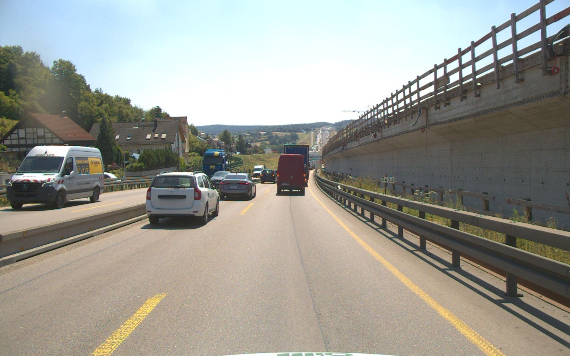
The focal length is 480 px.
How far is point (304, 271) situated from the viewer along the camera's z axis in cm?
754

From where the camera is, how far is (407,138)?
25838 millimetres

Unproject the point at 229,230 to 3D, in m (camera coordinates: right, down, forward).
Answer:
(-1.62, 1.43, 12.91)

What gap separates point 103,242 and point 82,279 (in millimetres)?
3960

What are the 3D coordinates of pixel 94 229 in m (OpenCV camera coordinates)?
(-4.62, 1.22, 11.34)

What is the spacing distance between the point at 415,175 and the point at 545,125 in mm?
13629

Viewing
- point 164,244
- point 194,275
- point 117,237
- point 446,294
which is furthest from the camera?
point 117,237

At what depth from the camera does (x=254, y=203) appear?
2357 cm

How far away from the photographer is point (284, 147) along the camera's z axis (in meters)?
49.2

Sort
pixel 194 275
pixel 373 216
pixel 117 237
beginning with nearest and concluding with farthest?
pixel 194 275, pixel 117 237, pixel 373 216

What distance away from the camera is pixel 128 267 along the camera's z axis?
7824 mm

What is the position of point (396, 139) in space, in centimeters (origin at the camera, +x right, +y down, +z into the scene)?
(617, -197, 2773)

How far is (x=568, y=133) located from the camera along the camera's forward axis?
1241cm

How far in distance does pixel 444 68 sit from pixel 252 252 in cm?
1188

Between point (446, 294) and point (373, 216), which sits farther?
point (373, 216)

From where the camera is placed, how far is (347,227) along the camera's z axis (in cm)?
1418

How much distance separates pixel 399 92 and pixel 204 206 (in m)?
14.7

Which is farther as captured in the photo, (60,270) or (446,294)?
(60,270)

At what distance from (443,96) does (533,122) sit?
519 centimetres

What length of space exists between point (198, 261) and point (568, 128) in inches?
395

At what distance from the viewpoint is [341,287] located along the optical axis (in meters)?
6.53

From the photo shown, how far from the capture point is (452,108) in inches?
700

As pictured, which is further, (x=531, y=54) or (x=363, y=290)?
(x=531, y=54)
